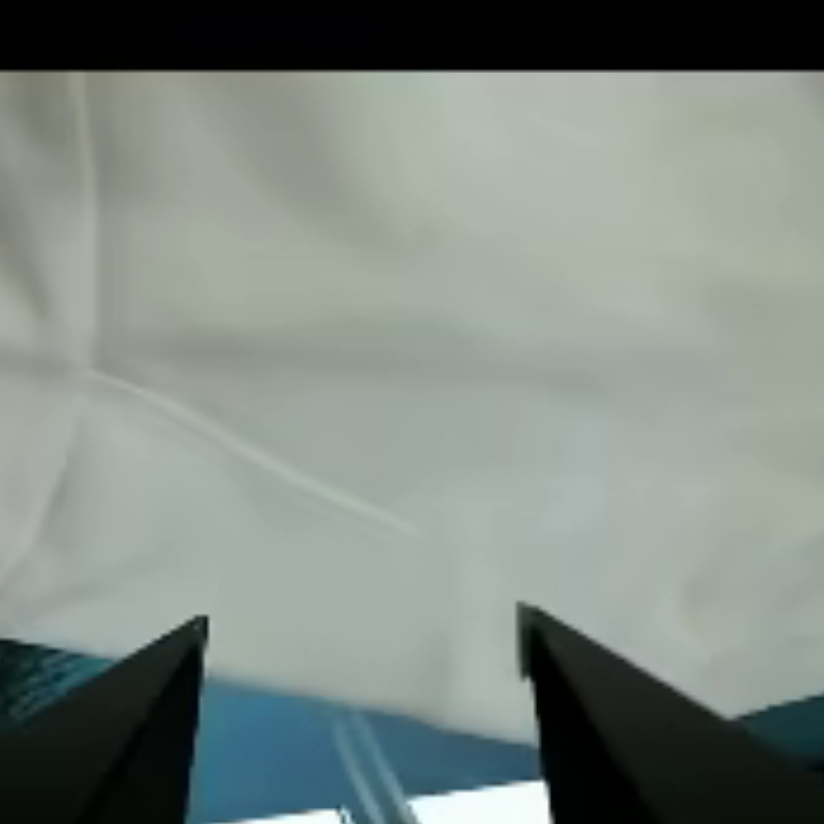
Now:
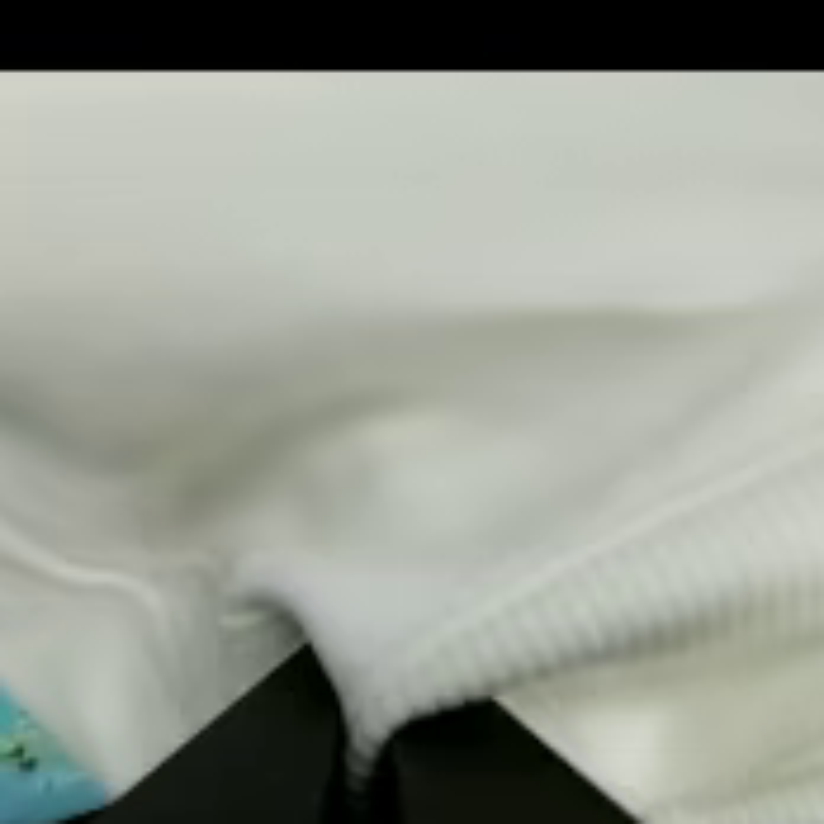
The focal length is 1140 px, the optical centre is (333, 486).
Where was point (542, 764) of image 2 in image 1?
on the gripper
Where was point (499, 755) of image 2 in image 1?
on the gripper
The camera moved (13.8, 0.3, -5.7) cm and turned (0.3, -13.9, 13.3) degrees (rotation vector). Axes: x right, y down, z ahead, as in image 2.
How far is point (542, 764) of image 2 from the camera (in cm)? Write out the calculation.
In image 1: it moves with the camera, so can't triangulate
Estimated depth ≈ 13.0 cm
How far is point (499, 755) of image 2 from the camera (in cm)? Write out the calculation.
In image 1: it moves with the camera, so can't triangulate
Estimated depth ≈ 13.2 cm
